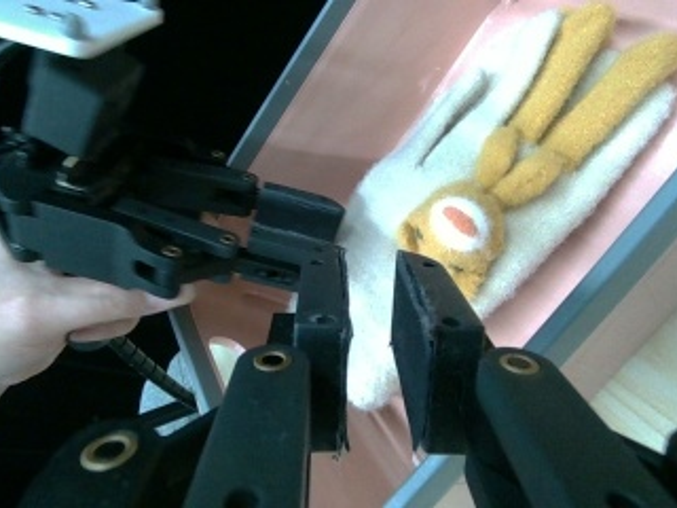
- please estimate depth for the glove near (553, 212)
Report lengths in centimetres. Reply in plain English.
- The depth is 18.4 cm.
- Can you measure the glove near (553, 212) to point (151, 291)? Report lengths in centimetres. Reply in plain English.
- 15.7 cm or so.
- Can you measure point (432, 327) to point (79, 123)? Report lengths in centimetres. Reply in plain English.
- About 15.3 cm, straight-line.
- Measure point (580, 140) to point (544, 125), straight line. Report lengths in centimetres. Reply in plain English.
- Approximately 1.6 cm.
- Calculate the distance from point (45, 30) to point (534, 121). Report lengths in centimetres. Reply in plain English.
- I get 18.6 cm.
- Depth estimate for point (580, 140), please. Report lengths in centimetres. Reply in plain English.
- 18.7 cm or so.
- Distance of point (45, 30) from the lens? Report lengths in centimetres. Reply in plain English.
- Looks like 14.5 cm.
- Compute the depth of point (544, 125) in camera coordinates. Report lengths in centimetres. Reply in plain English.
- It's roughly 19.5 cm from the lens.
